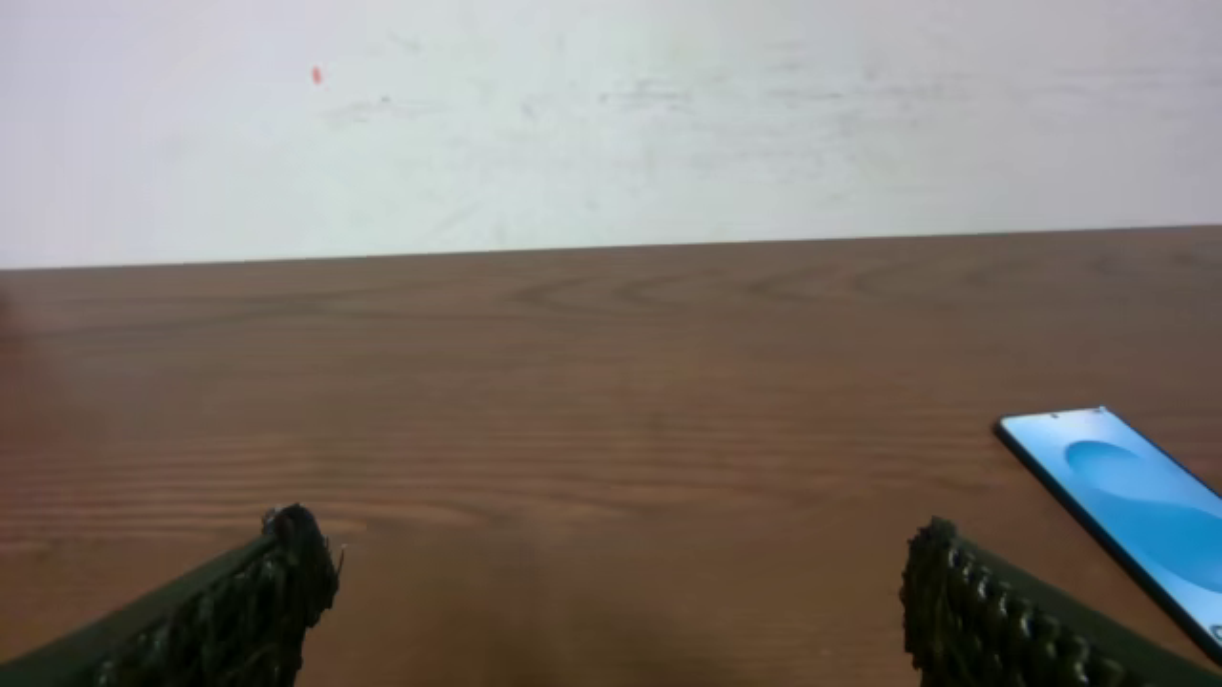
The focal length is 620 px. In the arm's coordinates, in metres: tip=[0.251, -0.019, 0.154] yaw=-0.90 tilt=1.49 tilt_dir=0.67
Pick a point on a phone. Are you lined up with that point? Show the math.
Phone: pixel (1148, 508)
Where the gripper would land if lowered straight down: below the image
Offset right in the image ~ 0.262 m
Offset up in the image ~ 0.153 m
Image right, in the arm's axes = (cos(yaw), sin(yaw)) = (cos(-0.90), sin(-0.90)) = (0.622, -0.783)
Image up, in the arm's axes = (-sin(yaw), cos(yaw)) = (0.783, 0.622)
Move = offset right * image right + offset up * image up = 0.262 * (0.622, -0.783) + 0.153 * (0.783, 0.622) = (0.283, -0.110) m
Goal = tip + move = (0.251, -0.019) + (0.283, -0.110) = (0.534, -0.129) m
Length of the move = sqrt(0.283**2 + (-0.110)**2) = 0.304 m
Lined up (within 0.02 m)? 0.304 >= 0.02, so no
